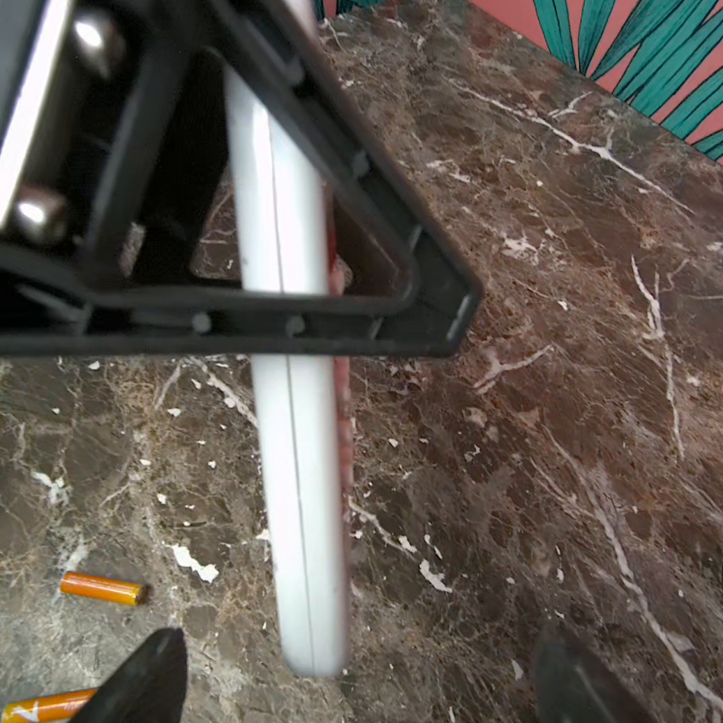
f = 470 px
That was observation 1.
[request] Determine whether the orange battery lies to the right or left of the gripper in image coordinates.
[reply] left
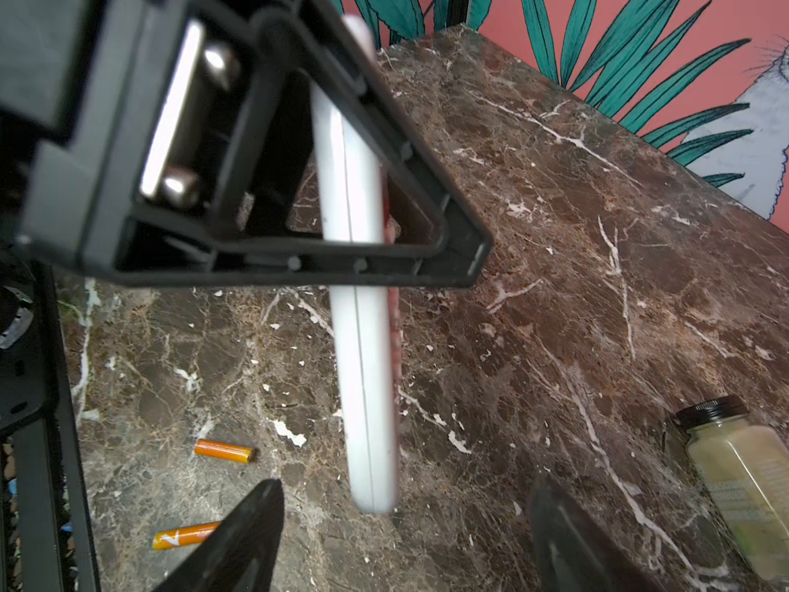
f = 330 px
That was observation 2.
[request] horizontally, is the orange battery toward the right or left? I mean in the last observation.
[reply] left
